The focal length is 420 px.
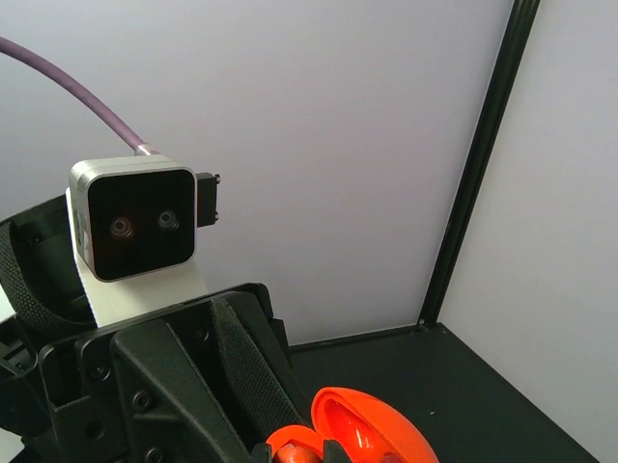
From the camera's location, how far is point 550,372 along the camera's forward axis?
73.3 cm

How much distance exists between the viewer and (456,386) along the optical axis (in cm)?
75.4

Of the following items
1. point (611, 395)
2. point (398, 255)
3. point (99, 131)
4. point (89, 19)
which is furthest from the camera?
point (398, 255)

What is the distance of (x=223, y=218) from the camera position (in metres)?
0.67

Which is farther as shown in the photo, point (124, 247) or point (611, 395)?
point (611, 395)

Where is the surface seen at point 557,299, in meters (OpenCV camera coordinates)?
(0.413, 0.114, 0.714)

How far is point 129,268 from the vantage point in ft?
0.52

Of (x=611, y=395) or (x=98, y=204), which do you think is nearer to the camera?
(x=98, y=204)

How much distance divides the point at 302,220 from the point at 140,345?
0.61 metres

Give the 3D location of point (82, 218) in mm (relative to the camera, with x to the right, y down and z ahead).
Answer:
(-81, -5, 145)

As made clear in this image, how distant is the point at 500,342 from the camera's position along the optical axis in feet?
2.69

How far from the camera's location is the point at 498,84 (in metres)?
0.77

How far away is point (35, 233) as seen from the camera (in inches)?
7.72

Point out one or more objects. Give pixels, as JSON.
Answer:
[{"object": "earbud", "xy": [297, 451]}, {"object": "lid", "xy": [379, 428]}]

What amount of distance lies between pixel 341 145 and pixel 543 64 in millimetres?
363

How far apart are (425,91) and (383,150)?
0.396 feet

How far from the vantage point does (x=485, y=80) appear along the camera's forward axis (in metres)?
0.77

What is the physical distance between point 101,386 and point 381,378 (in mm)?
670
